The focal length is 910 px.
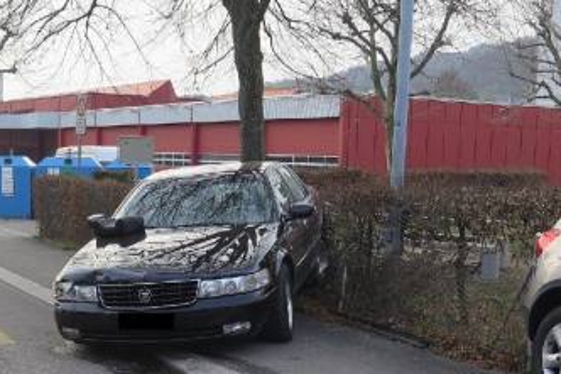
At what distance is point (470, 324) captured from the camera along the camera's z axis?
767 centimetres

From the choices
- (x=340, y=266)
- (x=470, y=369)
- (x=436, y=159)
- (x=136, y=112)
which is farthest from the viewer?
(x=136, y=112)

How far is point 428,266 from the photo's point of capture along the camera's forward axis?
804 cm

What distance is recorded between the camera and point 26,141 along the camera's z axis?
6255cm

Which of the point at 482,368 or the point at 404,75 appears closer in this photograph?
the point at 482,368

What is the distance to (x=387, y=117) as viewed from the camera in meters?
26.2

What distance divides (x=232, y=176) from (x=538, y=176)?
19139 mm

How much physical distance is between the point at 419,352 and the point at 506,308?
0.81m

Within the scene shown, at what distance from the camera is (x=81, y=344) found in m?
7.66

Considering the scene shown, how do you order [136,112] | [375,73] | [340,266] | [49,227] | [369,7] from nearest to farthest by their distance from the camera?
[340,266] → [369,7] → [49,227] → [375,73] → [136,112]

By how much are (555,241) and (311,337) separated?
269 cm

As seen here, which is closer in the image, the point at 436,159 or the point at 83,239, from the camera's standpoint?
the point at 83,239

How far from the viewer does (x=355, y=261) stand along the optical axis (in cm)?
894

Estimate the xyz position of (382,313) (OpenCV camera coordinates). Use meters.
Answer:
(0.96, 1.20, 8.56)

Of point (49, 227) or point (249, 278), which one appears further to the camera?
point (49, 227)

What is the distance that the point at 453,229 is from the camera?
7.75 meters

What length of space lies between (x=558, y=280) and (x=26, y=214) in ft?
67.4

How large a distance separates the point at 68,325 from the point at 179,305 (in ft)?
3.16

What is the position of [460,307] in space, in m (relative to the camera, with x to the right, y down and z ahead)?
(1.54, 1.03, 7.80)

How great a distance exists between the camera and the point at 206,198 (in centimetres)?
879

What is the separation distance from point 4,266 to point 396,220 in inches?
299

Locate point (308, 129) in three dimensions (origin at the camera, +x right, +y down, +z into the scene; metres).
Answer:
(0.98, -2.01, 32.69)

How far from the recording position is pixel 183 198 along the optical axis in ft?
29.1
